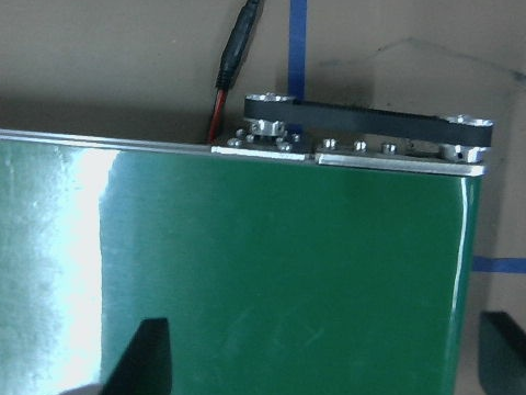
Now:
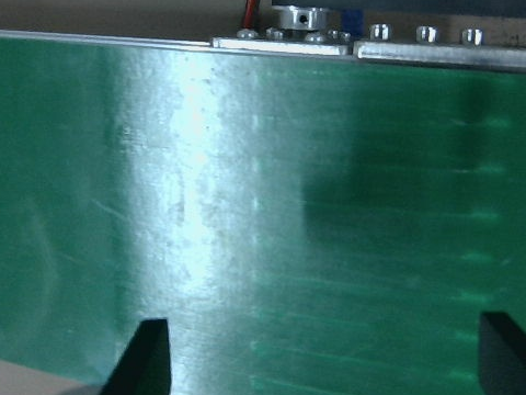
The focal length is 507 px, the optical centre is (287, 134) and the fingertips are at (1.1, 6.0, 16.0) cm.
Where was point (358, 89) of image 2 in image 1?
[318, 185]
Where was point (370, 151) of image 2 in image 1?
[326, 229]
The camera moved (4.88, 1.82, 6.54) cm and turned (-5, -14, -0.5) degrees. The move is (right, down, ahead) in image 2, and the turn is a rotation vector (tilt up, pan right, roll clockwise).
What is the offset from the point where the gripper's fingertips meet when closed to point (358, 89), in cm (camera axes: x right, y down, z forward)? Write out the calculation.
Match in image 1: (318, 185)
Lens distortion: small
With the camera's turn undone = (318, 185) rotated by (5, 14, 0.5) degrees = (446, 143)
Parallax in x = 446 − 358 = 88 px
Pixels from centre = 446 − 287 = 159 px
Depth = (focal length × move right − pixels from centre × move ahead) / parallax = (507 × 4.88 − 159 × 6.54) / 88 = (2474.16 − 1039.86) / 88 = 1434.3 / 88 = 16.3 cm
Right of the camera = (x − centre x) × depth / focal length = (358 − 287) × 16.3 / 507 = 2.3 cm
Down from the camera = (y − centre y) × depth / focal length = (89 − 134) × 16.3 / 507 = -1.4 cm
From the fingertips = (right, down, depth) − fingertips = (2.3, -1.4, 16.3) − (1.1, 6.0, 16.0) = (1.2, -7.4, 0.3) cm
Between the fingers? no
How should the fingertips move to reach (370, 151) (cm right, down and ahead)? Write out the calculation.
Match in image 1: (326, 229)
Lens distortion: small
With the camera's turn undone = (326, 229) rotated by (5, 14, 0.5) degrees = (454, 188)
Parallax in x = 454 − 370 = 84 px
Pixels from centre = 454 − 287 = 167 px
Depth = (focal length × move right − pixels from centre × move ahead) / parallax = (507 × 4.88 − 167 × 6.54) / 84 = (2474.16 − 1092.18) / 84 = 1381.98 / 84 = 16.5 cm
Right of the camera = (x − centre x) × depth / focal length = (370 − 287) × 16.5 / 507 = 2.7 cm
Down from the camera = (y − centre y) × depth / focal length = (151 − 134) × 16.5 / 507 = 0.6 cm
From the fingertips = (right, down, depth) − fingertips = (2.7, 0.6, 16.5) − (1.1, 6.0, 16.0) = (1.6, -5.4, 0.5) cm
Between the fingers? no
